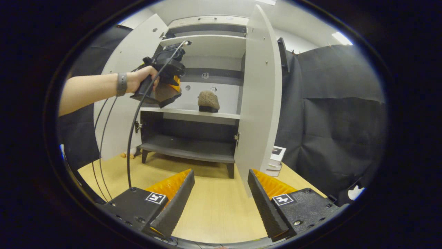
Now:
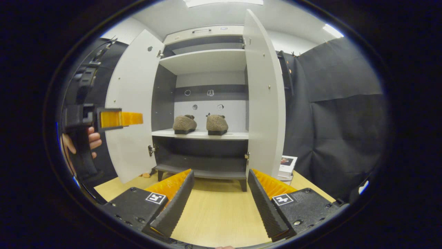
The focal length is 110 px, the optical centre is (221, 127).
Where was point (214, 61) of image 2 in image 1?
[214, 46]
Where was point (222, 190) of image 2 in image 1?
[208, 174]
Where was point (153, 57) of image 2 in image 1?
[156, 37]
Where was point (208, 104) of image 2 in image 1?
[201, 86]
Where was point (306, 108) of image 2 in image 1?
[298, 103]
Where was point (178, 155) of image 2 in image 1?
[164, 136]
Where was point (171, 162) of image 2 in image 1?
[157, 142]
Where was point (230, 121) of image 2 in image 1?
[222, 104]
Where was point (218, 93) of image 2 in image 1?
[212, 76]
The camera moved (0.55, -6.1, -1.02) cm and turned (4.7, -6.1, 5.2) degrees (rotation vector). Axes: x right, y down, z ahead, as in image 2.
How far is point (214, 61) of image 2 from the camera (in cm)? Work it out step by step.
Same point in image 1: (214, 46)
Lens distortion: too large to triangulate
Estimated depth: about 51.4 cm
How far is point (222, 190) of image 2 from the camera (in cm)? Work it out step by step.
Same point in image 1: (208, 174)
Lens distortion: too large to triangulate
Estimated depth: about 45.1 cm
